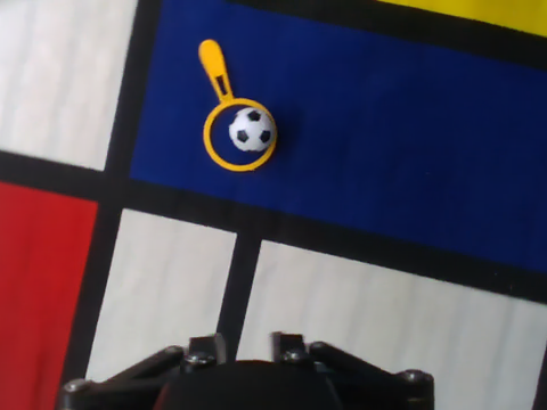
<question>Give me the depth of point 81,344.</question>
<answer>Estimated at 16.9 inches.</answer>
<question>Estimate how far point 119,207 lies from point 165,303 in the physical scene.</question>
<answer>Approximately 3.5 inches.</answer>
<question>What distance separates point 419,155 from point 81,344?</question>
<answer>roughly 12.7 inches</answer>
<question>I want to know how far point 419,155 is from the camera.</question>
<answer>Close to 16.8 inches.</answer>
<question>Depth estimate for point 165,303, please.</question>
<answer>Somewhere near 16.9 inches.</answer>
<question>What's the distance to point 263,142 from the camera position?</question>
<answer>That's 15.7 inches.</answer>
<question>What distance is there between point 499,391 and point 442,43?</question>
<answer>Close to 11.4 inches.</answer>
